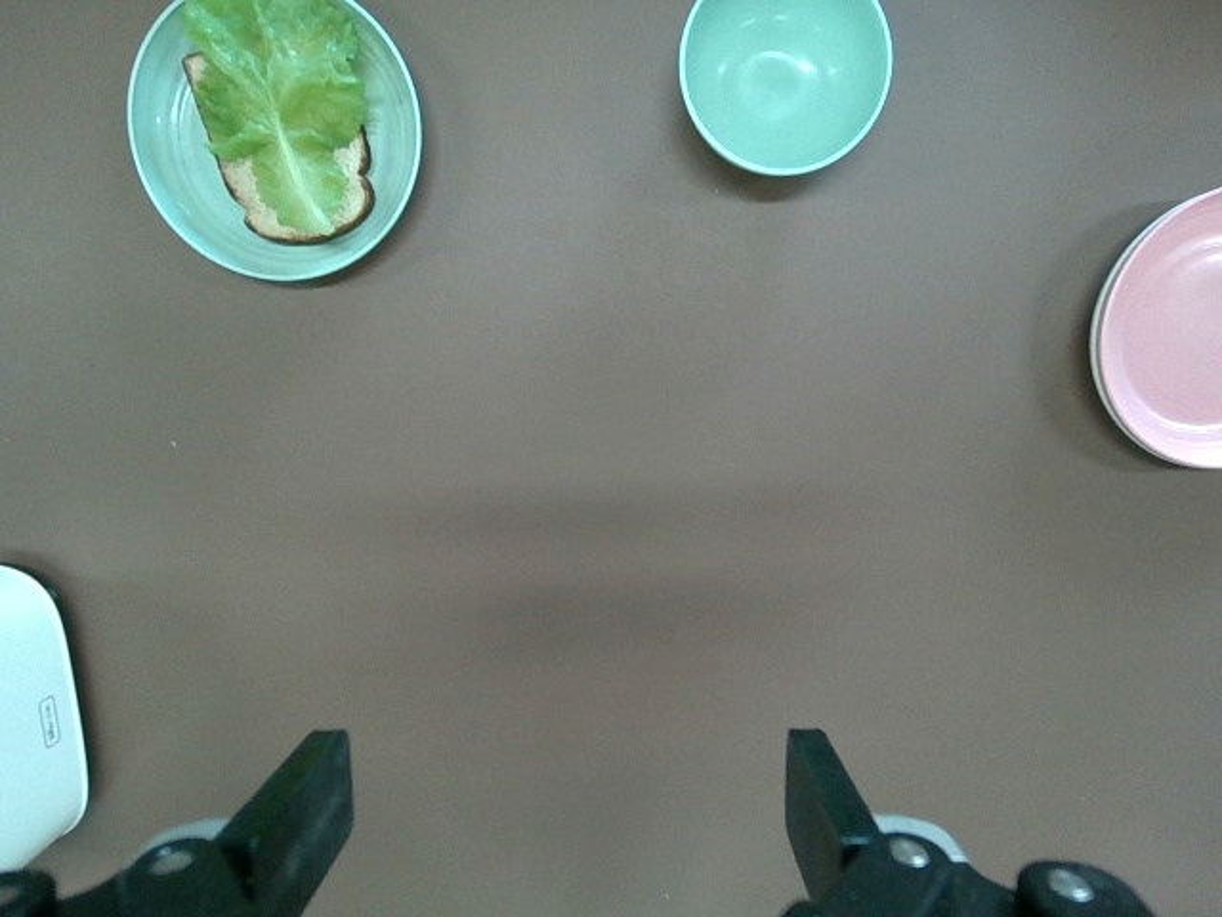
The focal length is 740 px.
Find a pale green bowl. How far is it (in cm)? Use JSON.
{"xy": [783, 77], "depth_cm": 49.5}
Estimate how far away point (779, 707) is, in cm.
58.9
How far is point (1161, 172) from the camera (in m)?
0.521
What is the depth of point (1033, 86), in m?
0.512
